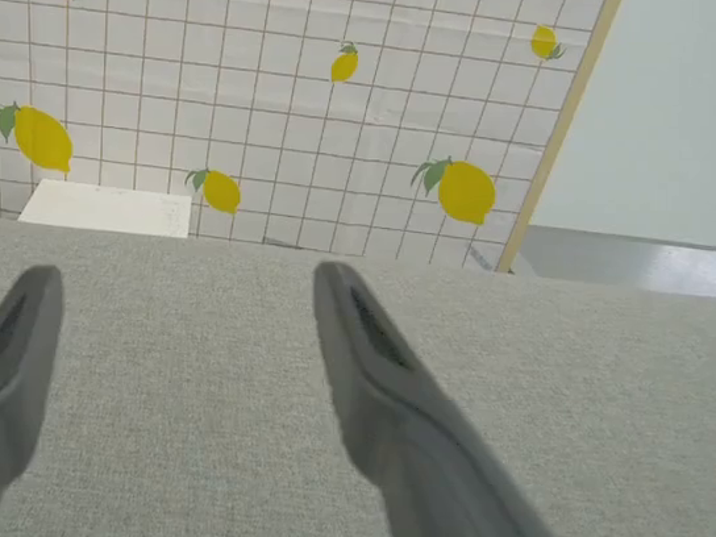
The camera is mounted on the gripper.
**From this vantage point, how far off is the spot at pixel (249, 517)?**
228 mm

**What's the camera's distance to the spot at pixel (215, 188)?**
898 mm

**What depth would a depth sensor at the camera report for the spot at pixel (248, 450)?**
254 mm

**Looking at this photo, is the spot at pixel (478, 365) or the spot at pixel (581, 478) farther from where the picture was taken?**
The spot at pixel (478, 365)

